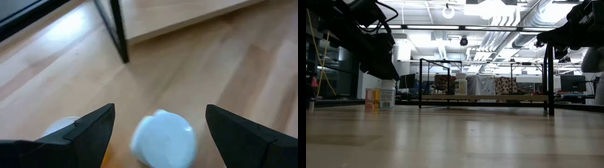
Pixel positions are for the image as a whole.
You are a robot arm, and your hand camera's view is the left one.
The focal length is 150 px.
Please say distance from gripper finger tip until the white-capped white bottle located at [163, 137]. -> approx 18 millimetres
